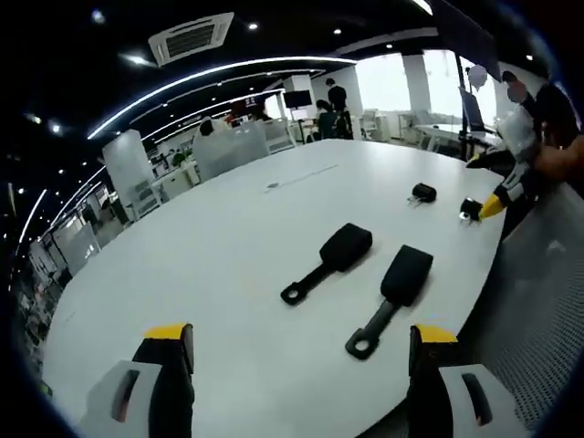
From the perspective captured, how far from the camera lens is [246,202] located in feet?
1.776

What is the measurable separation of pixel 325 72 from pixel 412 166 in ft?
20.673

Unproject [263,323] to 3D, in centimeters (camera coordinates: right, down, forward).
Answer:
(-4.7, 11.4, 21.9)

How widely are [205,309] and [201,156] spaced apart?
1.055m

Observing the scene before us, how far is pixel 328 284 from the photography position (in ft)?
0.835

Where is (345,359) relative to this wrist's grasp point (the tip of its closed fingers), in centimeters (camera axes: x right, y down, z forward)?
(4.3, 7.4, 5.0)

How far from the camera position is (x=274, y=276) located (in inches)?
11.19

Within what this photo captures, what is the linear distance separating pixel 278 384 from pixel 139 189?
3.250 metres

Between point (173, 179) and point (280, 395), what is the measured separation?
8.310 feet

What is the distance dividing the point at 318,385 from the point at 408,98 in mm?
5090

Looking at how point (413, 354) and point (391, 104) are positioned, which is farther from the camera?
point (391, 104)

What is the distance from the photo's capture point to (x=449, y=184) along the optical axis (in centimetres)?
45.3

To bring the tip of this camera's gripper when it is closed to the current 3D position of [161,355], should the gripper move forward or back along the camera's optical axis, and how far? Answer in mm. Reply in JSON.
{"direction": "back", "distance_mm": 59}

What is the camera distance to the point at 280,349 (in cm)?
18.6

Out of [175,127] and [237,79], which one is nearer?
[237,79]

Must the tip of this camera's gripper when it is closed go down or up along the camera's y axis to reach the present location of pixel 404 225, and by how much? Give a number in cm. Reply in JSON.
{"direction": "up", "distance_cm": 7.0}

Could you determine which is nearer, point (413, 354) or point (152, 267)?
point (413, 354)

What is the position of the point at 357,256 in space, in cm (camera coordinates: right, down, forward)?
(8.3, 3.7, 27.4)

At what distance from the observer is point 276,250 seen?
0.334 metres

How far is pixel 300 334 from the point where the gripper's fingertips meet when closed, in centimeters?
10.3

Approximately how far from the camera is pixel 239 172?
0.866 m

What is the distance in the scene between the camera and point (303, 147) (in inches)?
44.84

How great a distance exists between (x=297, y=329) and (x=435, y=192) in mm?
416

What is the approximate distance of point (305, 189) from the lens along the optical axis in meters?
0.543

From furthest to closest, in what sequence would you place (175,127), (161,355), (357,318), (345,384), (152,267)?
(175,127) > (152,267) > (357,318) > (345,384) > (161,355)

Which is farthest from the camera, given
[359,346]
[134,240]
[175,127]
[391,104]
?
[175,127]

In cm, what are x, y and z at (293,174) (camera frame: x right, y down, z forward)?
(-2.6, -20.7, 68.0)
